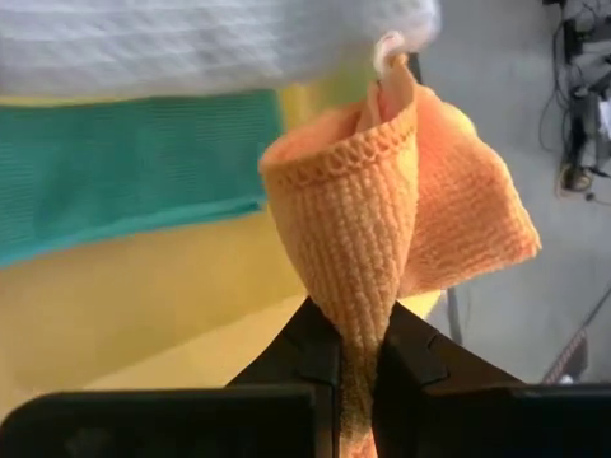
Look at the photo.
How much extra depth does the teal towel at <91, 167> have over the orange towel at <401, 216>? about 10.0 cm
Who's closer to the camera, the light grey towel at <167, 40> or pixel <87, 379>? the light grey towel at <167, 40>
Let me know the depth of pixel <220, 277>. about 23.0 cm
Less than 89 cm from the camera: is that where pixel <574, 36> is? no
